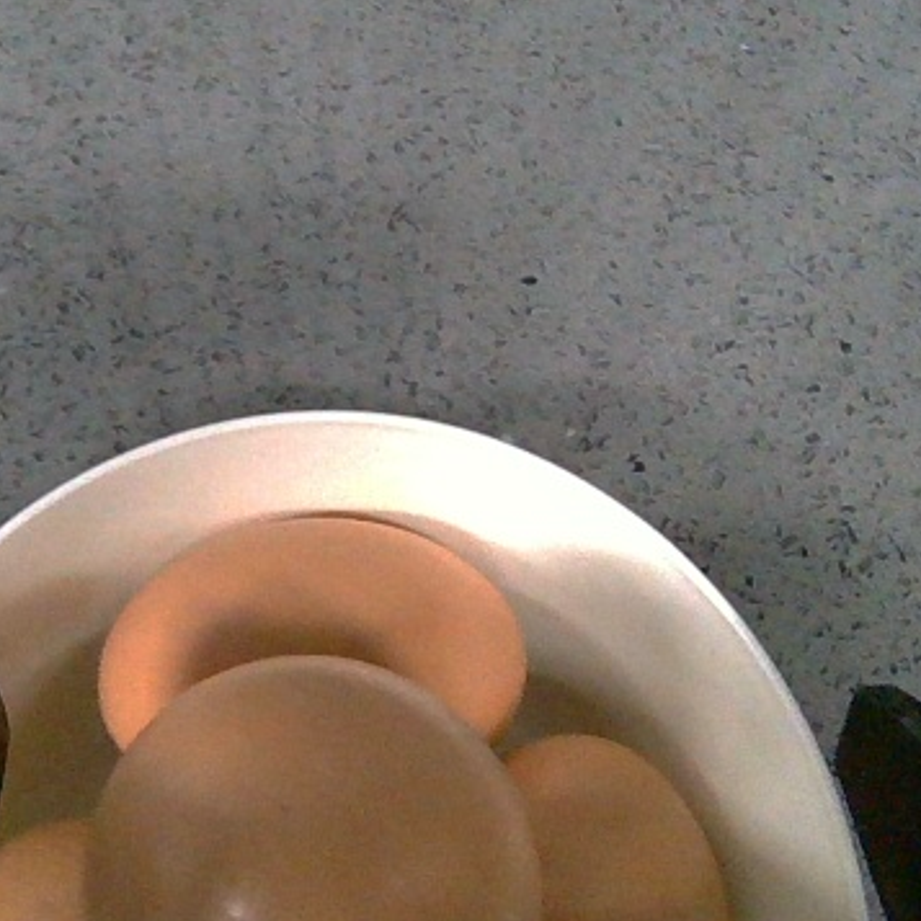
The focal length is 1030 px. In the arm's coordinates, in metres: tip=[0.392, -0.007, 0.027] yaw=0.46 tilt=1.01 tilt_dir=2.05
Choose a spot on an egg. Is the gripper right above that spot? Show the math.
Egg: pixel (349, 586)
Where the gripper would land: (405, 712)
Offset right in the picture ≈ -0.005 m
Offset up in the picture ≈ 0.021 m
Picture right, in the arm's axes = (cos(yaw), sin(yaw)) = (cos(0.46), sin(0.46)) = (0.896, 0.444)
Picture up, in the arm's axes = (-sin(yaw), cos(yaw)) = (-0.444, 0.896)
Move = offset right × picture right + offset up × picture up = -0.005 × (0.896, 0.444) + 0.021 × (-0.444, 0.896) = (-0.014, 0.017) m
Goal = tip + move = (0.392, -0.007) + (-0.014, 0.017) = (0.378, 0.010) m
Distance to move = √((-0.014)² + 0.017²) = 0.022 m
Lined up (within 0.02 m)? 0.022 ≥ 0.02, so no
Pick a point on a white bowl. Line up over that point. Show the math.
White bowl: pixel (646, 661)
Where the gripper would land: (405, 712)
Offset right in the picture ≈ 0.031 m
Offset up in the picture ≈ 0.014 m
Picture right, in the arm's axes = (cos(yaw), sin(yaw)) = (cos(0.46), sin(0.46)) = (0.896, 0.444)
Picture up, in the arm's axes = (-sin(yaw), cos(yaw)) = (-0.444, 0.896)
Move = offset right × picture right + offset up × picture up = 0.031 × (0.896, 0.444) + 0.014 × (-0.444, 0.896) = (0.022, 0.026) m
Goal = tip + move = (0.392, -0.007) + (0.022, 0.026) = (0.414, 0.019) m
Distance to move = √(0.022² + 0.026²) = 0.034 m
Lined up before the move (within 0.02 m)? 0.034 ≥ 0.02, so no
